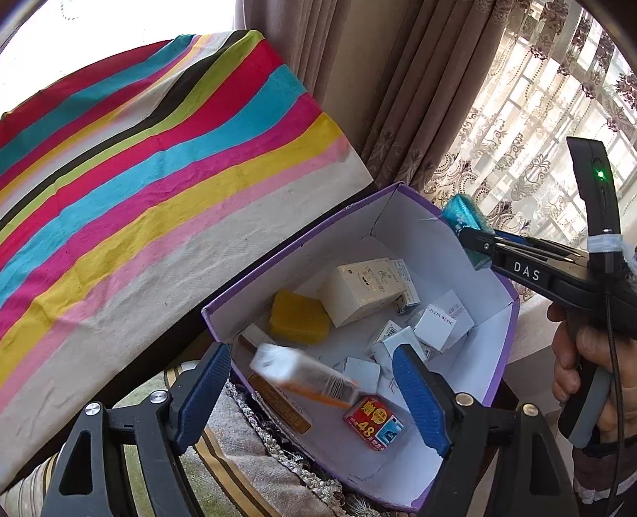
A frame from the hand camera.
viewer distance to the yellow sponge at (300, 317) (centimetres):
27.6
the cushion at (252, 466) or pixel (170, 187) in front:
cushion at (252, 466)
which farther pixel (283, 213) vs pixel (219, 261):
pixel (283, 213)
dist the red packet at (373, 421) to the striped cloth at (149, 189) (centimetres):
35.5
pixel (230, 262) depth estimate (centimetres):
21.0
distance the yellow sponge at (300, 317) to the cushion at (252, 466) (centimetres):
18.4
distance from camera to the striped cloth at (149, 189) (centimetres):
23.8
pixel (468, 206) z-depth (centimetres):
21.2
